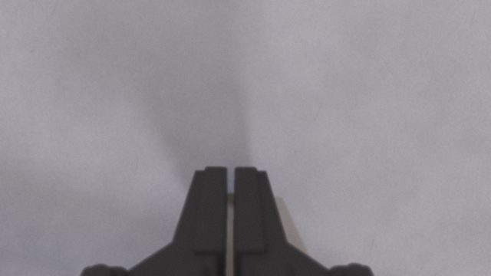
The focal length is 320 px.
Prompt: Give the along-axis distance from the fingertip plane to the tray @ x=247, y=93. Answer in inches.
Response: 0.7

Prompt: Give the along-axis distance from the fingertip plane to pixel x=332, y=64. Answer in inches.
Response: 0.9

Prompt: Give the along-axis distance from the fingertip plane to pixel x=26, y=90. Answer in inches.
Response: 0.6

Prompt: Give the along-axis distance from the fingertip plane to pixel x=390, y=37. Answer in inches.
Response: 1.0

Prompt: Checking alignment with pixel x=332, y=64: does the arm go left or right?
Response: right

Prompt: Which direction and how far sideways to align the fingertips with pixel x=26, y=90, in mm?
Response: 57 to the left

